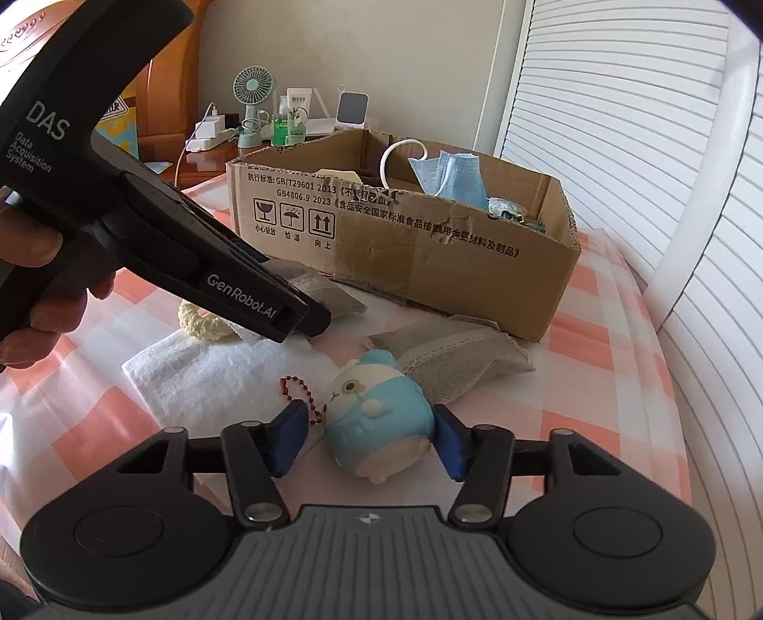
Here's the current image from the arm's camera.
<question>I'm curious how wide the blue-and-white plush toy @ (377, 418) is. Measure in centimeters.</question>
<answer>3.9</answer>
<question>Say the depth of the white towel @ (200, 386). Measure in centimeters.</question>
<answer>16.8</answer>
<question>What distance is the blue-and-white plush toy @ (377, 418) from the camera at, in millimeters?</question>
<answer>117</answer>
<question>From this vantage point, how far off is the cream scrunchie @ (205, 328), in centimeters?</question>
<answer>19.3</answer>
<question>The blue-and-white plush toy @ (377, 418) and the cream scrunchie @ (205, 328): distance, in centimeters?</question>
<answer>12.8</answer>
